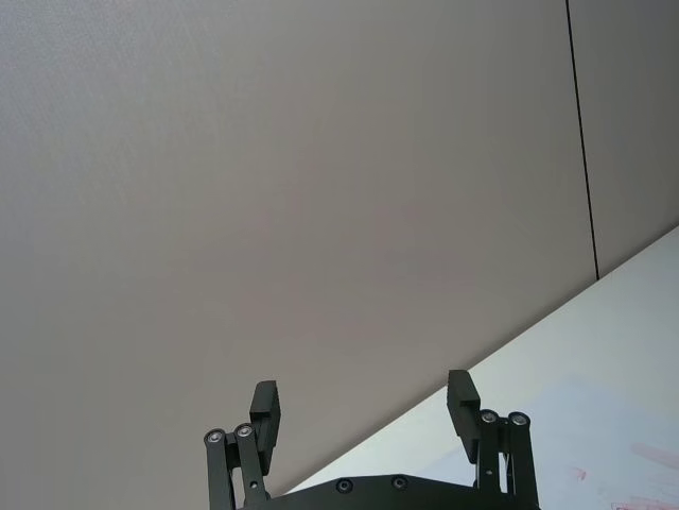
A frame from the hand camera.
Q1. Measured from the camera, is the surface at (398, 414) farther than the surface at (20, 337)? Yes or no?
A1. yes

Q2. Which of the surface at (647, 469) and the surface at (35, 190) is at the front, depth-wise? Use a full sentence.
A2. In the depth comparison of the surface at (647, 469) and the surface at (35, 190), the closer one is the surface at (35, 190).

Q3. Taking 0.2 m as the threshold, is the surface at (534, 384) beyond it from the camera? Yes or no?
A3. yes

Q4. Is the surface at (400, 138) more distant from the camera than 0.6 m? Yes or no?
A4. no

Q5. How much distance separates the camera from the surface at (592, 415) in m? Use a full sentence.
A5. The surface at (592, 415) has a depth from the camera of 0.332 m.

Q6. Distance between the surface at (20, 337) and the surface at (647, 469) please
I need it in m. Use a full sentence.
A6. The straight-line distance between the surface at (20, 337) and the surface at (647, 469) is 0.427 m.

